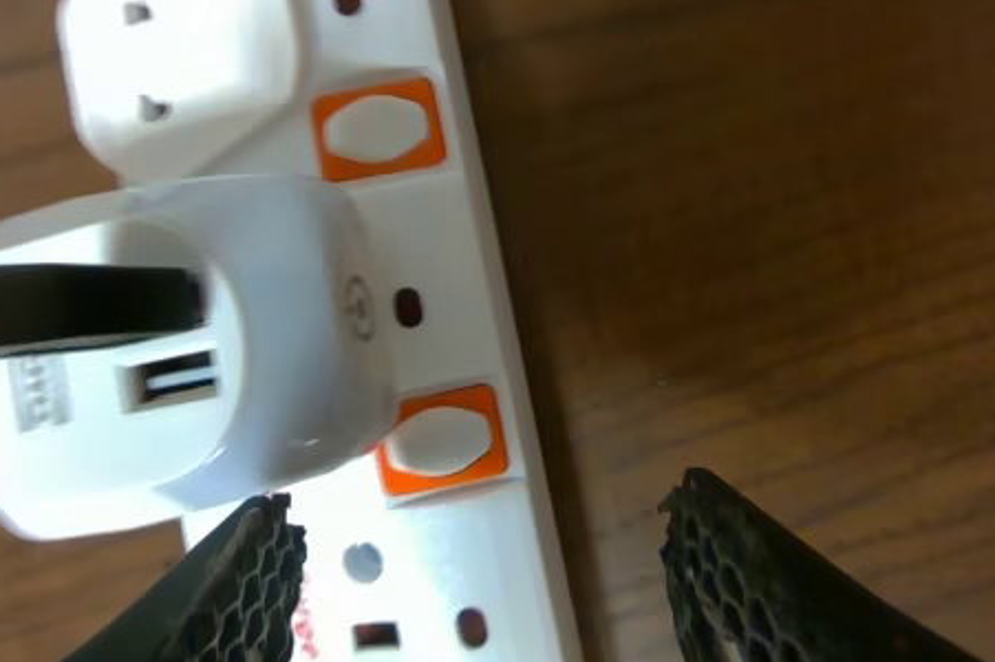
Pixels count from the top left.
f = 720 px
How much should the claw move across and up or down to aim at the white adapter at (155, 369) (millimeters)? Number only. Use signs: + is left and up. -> [41, 20]
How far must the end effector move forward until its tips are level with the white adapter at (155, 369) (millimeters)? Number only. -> 11
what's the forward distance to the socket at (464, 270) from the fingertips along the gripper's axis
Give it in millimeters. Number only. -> 41
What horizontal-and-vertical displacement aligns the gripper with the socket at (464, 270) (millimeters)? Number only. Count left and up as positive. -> [-1, 22]
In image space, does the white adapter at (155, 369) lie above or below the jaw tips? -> above
